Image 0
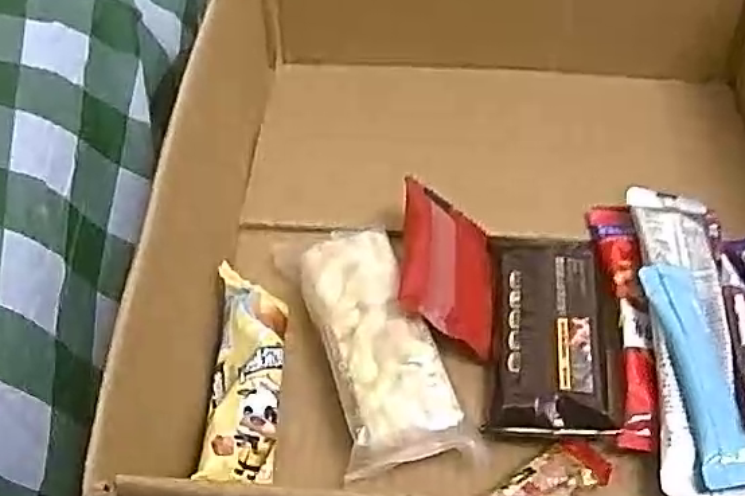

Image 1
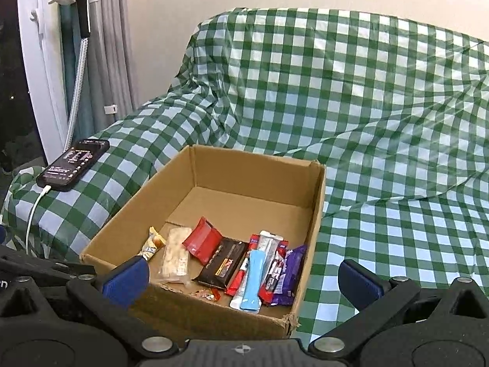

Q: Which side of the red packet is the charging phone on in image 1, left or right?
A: Left.
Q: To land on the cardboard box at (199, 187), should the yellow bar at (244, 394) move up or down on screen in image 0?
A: Up.
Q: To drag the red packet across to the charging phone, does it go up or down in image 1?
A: Up.
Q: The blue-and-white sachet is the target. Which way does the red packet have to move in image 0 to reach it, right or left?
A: Right.
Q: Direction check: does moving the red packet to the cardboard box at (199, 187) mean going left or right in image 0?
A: Left.
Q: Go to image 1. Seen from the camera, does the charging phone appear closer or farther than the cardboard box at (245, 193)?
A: Closer.
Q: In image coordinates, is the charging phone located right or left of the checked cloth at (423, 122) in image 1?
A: Left.
